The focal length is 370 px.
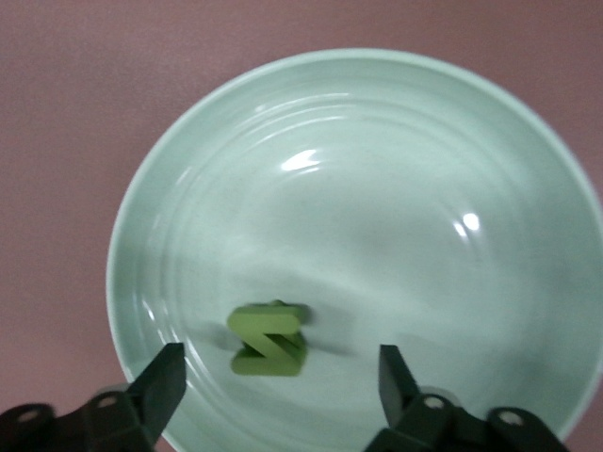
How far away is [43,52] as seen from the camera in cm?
16.3

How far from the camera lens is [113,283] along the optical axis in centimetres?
15.0

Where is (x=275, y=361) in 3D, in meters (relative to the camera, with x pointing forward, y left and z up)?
(0.158, 0.013, -0.057)

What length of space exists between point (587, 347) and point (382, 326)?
3.10 inches

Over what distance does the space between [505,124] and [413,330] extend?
9.4cm

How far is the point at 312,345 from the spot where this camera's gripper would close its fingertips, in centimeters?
1.8

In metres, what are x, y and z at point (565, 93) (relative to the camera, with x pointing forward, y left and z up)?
(0.149, -0.107, 0.056)

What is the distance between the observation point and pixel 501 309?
6.26 inches

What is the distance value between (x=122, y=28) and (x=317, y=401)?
193 mm

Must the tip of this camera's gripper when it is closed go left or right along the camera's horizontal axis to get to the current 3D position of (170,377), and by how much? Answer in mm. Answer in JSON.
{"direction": "left", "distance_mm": 40}

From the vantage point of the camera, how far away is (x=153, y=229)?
0.155 m

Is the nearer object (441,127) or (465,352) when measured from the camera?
(441,127)

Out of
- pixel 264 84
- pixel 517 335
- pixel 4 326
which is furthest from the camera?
pixel 4 326

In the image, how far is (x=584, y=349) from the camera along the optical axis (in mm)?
141

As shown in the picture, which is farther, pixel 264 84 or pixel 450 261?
pixel 450 261

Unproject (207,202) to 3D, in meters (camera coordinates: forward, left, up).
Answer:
(0.160, 0.042, 0.012)

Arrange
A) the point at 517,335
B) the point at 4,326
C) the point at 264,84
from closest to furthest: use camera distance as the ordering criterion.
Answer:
the point at 264,84, the point at 517,335, the point at 4,326

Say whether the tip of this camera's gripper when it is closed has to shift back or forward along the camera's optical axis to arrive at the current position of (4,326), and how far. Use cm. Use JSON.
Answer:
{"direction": "forward", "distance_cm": 2.5}

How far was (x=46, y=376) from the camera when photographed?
193mm

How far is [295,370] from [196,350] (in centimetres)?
4.9

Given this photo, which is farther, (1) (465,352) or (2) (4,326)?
(2) (4,326)

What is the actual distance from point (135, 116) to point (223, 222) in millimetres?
63

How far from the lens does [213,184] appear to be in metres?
0.157

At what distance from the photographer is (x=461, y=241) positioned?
157mm

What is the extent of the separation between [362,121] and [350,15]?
4.5 centimetres

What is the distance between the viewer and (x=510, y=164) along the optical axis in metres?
0.141

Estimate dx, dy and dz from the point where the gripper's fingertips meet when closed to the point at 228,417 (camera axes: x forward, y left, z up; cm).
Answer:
(1.1, 2.6, -2.8)
